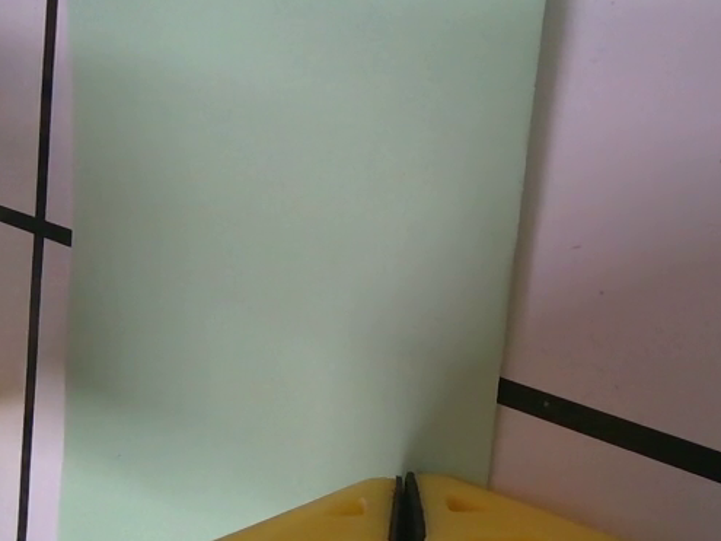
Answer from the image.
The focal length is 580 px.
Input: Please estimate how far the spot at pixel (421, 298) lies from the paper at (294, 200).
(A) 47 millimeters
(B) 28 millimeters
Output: (B)
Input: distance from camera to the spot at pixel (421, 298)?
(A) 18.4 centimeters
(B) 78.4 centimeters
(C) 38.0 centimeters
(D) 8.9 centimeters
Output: (D)
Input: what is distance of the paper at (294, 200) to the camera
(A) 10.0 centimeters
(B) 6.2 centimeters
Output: (A)
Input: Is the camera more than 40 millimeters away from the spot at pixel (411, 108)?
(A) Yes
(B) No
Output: (A)
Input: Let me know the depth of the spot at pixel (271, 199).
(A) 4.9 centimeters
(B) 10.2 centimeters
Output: (B)
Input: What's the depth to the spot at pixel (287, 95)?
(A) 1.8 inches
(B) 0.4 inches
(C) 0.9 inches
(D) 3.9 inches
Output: (D)
